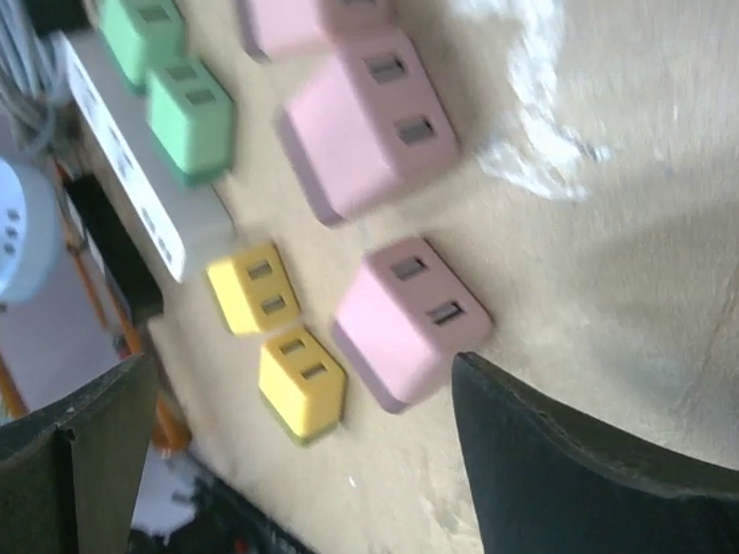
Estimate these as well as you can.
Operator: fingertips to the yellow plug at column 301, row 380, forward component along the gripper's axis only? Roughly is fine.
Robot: Roughly 2 inches.
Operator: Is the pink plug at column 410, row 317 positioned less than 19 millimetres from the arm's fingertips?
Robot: Nope
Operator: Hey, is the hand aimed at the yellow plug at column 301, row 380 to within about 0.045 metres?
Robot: Nope
